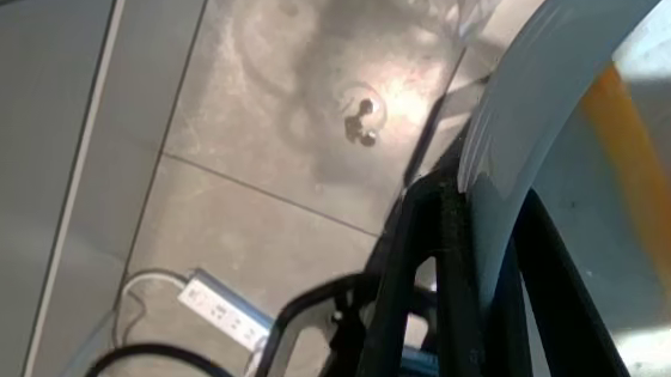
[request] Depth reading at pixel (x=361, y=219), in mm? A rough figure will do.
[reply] 1206 mm
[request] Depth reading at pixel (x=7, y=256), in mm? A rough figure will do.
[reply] 686 mm
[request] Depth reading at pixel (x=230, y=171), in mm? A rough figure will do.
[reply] 1205 mm
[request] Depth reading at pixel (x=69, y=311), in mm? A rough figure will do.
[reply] 960 mm
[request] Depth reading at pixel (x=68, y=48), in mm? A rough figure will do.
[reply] 641 mm
